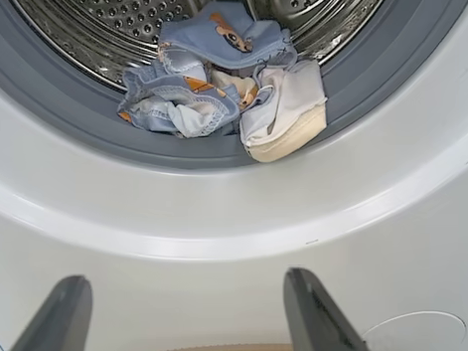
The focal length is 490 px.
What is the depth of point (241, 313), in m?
0.417
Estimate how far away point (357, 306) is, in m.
0.414
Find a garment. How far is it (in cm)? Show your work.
Location: (284, 118)
Opposite edges: (241, 119), (324, 104)
Size in the image = sqrt((324 - 241)^2 + (119 - 104)^2) = 84 px
True size ≈ 5.2 cm
Depth = focal length * true size / size in the image = 490 * 5.2 / 84 = 30.3 cm
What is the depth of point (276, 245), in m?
0.368
